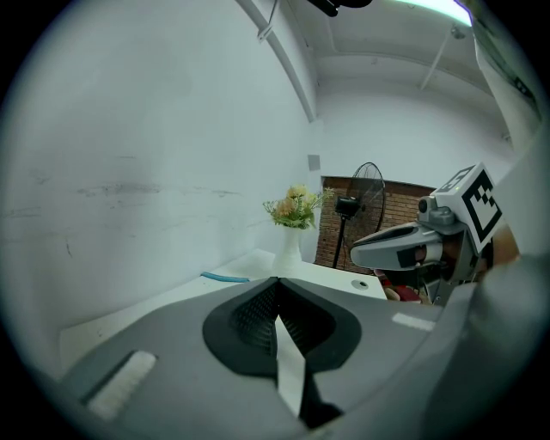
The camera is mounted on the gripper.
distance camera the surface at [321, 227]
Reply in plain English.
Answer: It's about 1.95 m away.
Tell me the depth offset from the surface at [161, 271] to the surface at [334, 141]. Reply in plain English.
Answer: It's 1.23 m farther away.
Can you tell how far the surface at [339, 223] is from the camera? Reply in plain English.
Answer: It's 1.82 m away.
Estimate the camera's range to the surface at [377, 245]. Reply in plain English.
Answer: Somewhere near 0.12 m.
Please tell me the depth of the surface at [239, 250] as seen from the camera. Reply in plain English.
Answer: Estimated at 0.56 m.
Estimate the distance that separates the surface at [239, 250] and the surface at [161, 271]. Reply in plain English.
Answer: I get 0.33 m.
